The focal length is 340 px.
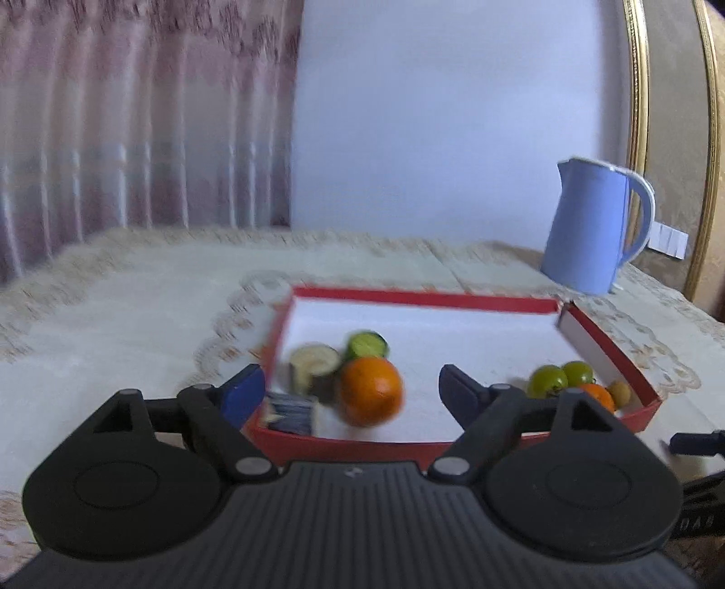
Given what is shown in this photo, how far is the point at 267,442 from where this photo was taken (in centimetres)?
16.3

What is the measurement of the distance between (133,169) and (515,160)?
115.9cm

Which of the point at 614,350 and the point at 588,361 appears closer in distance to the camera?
the point at 614,350

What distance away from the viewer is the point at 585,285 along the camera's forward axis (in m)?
0.486

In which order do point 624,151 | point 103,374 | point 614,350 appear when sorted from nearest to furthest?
point 103,374, point 614,350, point 624,151

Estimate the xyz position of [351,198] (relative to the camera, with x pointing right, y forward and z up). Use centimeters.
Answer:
(-0.9, 123.6, 33.1)

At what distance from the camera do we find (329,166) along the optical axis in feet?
4.007

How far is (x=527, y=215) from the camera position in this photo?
41.17 inches

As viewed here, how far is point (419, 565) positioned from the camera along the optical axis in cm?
3.6

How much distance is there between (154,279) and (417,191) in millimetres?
955

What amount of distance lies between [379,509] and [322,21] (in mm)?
1441

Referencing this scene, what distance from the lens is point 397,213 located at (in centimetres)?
119.6

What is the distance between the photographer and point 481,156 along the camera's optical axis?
1.024 metres

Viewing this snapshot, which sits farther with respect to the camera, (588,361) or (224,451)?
(588,361)

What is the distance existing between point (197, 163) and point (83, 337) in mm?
770

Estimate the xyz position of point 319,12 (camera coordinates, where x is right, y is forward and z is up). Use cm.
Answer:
(-13.3, 99.5, 107.4)

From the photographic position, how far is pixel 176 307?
1.090 ft

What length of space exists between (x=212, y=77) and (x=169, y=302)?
80.9 centimetres

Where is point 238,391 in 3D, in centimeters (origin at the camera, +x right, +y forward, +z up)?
(-4.4, 12.0, -4.0)

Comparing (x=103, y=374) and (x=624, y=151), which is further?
(x=624, y=151)

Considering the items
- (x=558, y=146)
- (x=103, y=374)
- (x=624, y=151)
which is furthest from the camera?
(x=558, y=146)

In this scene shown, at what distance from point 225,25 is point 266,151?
53.1 centimetres

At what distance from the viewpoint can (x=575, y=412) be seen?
3.15 inches
